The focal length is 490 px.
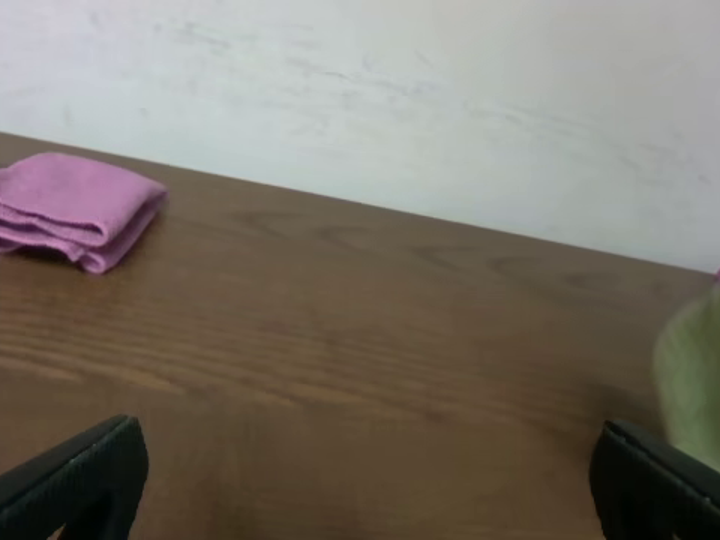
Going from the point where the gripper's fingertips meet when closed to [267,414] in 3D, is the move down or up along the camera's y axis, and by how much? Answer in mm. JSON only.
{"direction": "down", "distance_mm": 58}

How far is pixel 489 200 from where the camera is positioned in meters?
0.647

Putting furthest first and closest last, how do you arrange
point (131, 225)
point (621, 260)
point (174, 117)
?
1. point (621, 260)
2. point (174, 117)
3. point (131, 225)

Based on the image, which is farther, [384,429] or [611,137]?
[611,137]

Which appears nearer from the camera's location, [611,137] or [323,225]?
[323,225]

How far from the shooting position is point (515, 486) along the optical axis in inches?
12.18

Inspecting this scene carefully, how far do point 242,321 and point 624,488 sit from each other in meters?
0.325

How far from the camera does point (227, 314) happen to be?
382mm

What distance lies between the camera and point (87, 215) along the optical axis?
367 mm

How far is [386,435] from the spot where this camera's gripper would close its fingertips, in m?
0.237

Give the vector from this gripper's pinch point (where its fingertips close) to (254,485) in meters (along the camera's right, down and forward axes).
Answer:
(-0.058, 0.085, 0.172)

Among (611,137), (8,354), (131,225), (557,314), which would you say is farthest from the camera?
(611,137)

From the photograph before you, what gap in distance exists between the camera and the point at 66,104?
54.5 cm

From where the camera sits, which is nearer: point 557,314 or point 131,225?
point 131,225

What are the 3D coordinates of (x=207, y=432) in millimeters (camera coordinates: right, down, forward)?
(-90, 96, 288)

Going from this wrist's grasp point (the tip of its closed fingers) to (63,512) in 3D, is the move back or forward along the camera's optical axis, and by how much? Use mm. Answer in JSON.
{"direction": "back", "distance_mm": 23}

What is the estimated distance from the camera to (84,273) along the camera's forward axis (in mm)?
380

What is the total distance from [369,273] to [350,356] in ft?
0.419

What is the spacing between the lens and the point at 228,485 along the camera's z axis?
0.264 metres

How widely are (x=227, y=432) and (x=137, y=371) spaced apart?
75 mm

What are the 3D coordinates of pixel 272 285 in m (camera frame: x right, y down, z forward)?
(-0.077, 0.014, 0.428)

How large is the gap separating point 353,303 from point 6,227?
0.271m

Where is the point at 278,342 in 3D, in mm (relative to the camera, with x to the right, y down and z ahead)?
(-61, 55, 368)

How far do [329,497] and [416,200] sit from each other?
0.436 metres

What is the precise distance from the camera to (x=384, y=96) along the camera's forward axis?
1.864 ft

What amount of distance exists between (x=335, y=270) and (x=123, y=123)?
31.1 centimetres

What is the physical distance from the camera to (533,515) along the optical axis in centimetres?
29.4
